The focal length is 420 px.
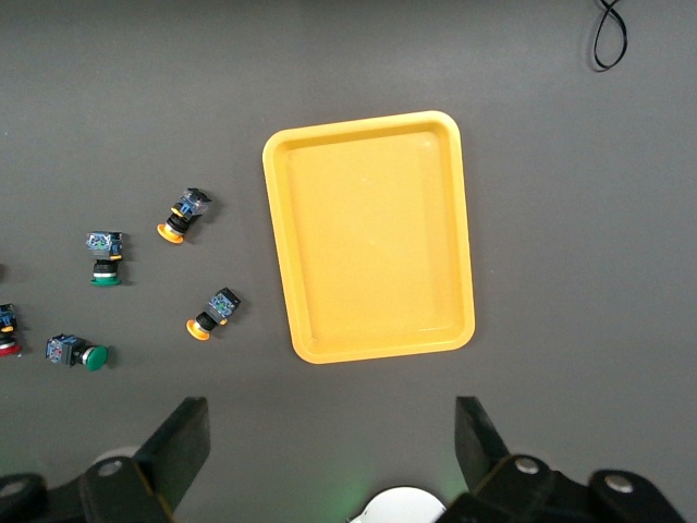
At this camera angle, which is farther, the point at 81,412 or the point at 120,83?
the point at 81,412

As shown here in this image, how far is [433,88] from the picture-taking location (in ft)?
1.874

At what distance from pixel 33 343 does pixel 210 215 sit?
365 millimetres

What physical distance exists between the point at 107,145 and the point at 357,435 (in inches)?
22.78

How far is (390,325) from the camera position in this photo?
63.3 cm

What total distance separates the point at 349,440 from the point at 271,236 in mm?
347

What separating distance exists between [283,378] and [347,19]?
52.7cm

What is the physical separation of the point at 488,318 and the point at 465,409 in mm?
518

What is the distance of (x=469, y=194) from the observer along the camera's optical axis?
23.43 inches

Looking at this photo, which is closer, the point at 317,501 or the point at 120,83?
the point at 120,83

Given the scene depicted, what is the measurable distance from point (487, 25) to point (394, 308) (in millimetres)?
407

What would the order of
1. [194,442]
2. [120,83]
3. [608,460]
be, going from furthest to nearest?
[608,460]
[120,83]
[194,442]

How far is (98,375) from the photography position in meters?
0.672

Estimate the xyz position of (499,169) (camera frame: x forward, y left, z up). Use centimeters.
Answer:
(58.7, -20.7, 13.1)

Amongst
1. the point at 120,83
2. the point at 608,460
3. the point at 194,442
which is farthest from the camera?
the point at 608,460

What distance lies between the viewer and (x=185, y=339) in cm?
65.5

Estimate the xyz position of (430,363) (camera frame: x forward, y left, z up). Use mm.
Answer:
(645, -121, -153)

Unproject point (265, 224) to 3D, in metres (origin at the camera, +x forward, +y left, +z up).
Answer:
(0.616, 0.126, 0.056)

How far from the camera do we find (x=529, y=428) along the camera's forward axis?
658 mm

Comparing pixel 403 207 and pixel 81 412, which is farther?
pixel 81 412

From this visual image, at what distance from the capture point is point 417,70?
56.8 centimetres

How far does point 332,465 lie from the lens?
684mm

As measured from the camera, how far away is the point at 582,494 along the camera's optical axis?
101 millimetres
